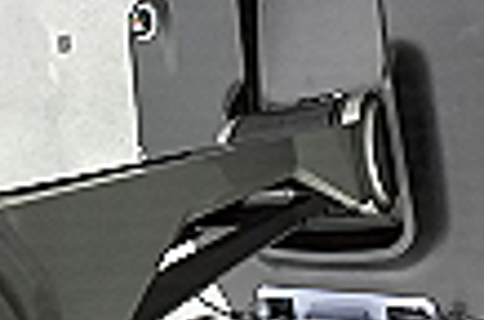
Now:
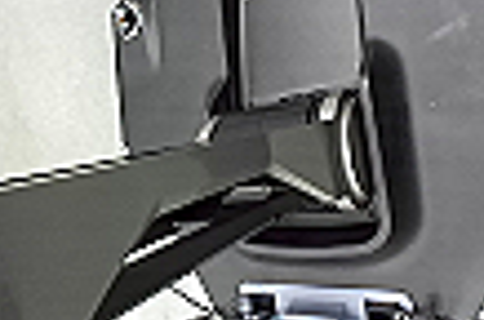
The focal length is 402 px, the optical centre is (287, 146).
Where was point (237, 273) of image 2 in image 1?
[255, 277]
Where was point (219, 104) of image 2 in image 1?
[237, 107]
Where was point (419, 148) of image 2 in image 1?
[444, 151]
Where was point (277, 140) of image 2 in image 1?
[302, 144]
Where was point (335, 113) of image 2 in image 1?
[357, 117]
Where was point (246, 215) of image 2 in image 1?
[273, 220]
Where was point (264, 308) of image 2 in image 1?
[282, 313]
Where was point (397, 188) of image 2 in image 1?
[420, 192]
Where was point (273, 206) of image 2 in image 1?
[299, 211]
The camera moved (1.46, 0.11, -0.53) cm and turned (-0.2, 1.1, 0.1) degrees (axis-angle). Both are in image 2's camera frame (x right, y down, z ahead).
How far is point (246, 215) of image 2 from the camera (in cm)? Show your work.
In image 1: (273, 220)
Lens distortion: small
Corrected for the turn = (273, 220) rotated by (0.2, -1.1, -0.1) degrees = (265, 219)
Parallax in x = 265 - 246 = 19 px
Pixels from centre = 265 - 287 = -22 px
Depth = (focal length · move right - pixels from centre · move ahead) / parallax = (402 · 1.46 - (-22) · (-0.53)) / 19 = (586.92 - 11.66) / 19 = 575.26 / 19 = 30.3 cm
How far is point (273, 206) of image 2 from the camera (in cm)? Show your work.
In image 1: (299, 211)
Lens distortion: small
Corrected for the turn = (299, 211) rotated by (0.2, -1.1, -0.1) degrees = (291, 210)
Parallax in x = 291 - 273 = 18 px
Pixels from centre = 291 - 287 = 4 px
Depth = (focal length · move right - pixels from centre · move ahead) / parallax = (402 · 1.46 - 4 · (-0.53)) / 18 = (586.92 - (-2.12)) / 18 = 589.04 / 18 = 32.7 cm
